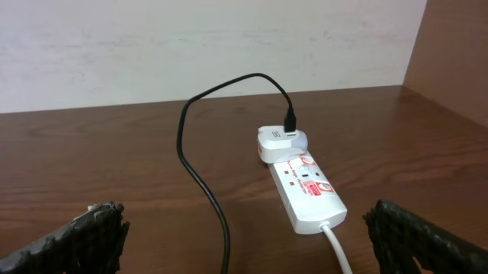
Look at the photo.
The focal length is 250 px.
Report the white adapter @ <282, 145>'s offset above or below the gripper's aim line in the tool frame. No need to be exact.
3 inches down
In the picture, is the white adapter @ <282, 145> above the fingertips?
yes
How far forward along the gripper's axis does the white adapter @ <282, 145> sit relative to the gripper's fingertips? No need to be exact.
9 inches
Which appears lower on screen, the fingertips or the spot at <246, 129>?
the fingertips
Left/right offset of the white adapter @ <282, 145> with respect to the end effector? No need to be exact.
2 inches right
